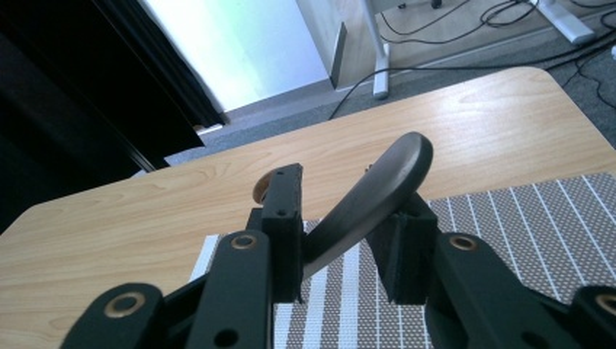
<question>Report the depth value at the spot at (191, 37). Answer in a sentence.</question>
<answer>The spot at (191, 37) is at a depth of 1688 millimetres.</answer>
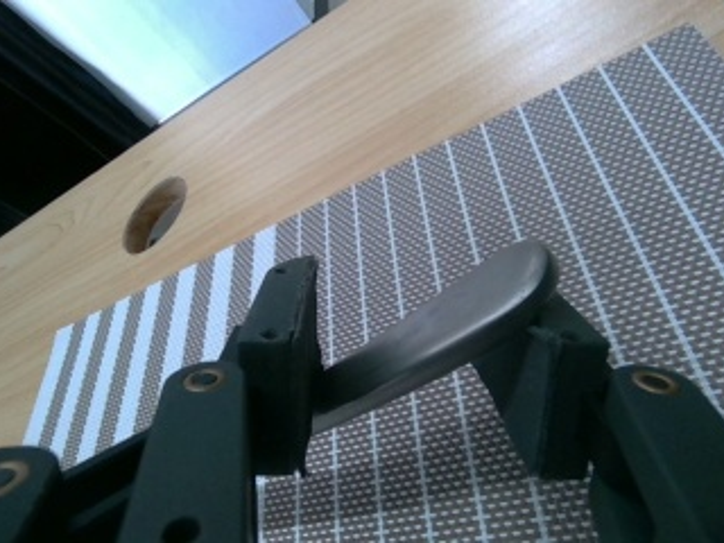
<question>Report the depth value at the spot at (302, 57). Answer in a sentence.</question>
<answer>The spot at (302, 57) is at a depth of 260 millimetres.</answer>
